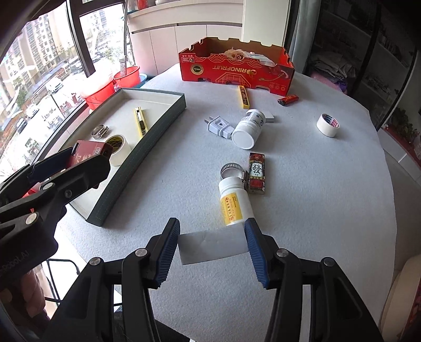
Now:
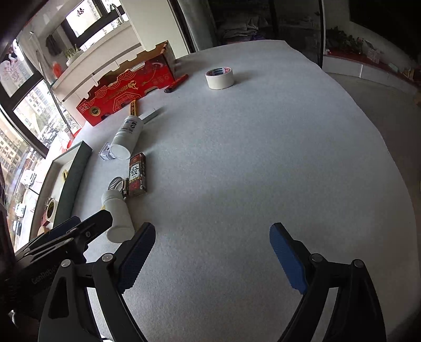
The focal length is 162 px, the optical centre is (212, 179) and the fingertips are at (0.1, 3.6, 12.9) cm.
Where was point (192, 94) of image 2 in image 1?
[303, 122]
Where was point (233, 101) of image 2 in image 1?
[332, 153]
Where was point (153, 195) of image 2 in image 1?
[270, 201]
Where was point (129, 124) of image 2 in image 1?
[259, 120]
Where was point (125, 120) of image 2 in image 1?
[255, 112]
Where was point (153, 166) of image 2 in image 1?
[271, 173]
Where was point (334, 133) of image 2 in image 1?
[374, 211]
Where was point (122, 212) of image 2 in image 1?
[250, 207]
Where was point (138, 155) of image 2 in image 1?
[261, 155]
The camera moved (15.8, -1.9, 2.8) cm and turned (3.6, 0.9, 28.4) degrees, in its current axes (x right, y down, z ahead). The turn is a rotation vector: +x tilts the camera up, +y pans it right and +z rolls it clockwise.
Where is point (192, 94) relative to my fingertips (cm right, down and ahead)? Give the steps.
Same point in image 1: (303, 122)
Lens distortion: too large to triangulate
Estimated depth ~ 28.8 cm
Right of the camera ~ -3.9 cm
Down from the camera ~ -16.9 cm
Offset = (right, down, depth) - fingertips = (-3.9, -16.9, 28.8) - (0.1, 3.6, 12.9) = (-4.0, -20.5, 15.9) cm
Is that point where the fingertips would close? no
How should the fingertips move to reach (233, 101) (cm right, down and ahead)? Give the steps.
Same point in image 1: (332, 153)
Lens distortion: too large to triangulate
Estimated depth ~ 24.4 cm
Right of the camera ~ 3.5 cm
Down from the camera ~ -13.0 cm
Offset = (right, down, depth) - fingertips = (3.5, -13.0, 24.4) - (0.1, 3.6, 12.9) = (3.4, -16.6, 11.5) cm
Is that point where the fingertips would close? no
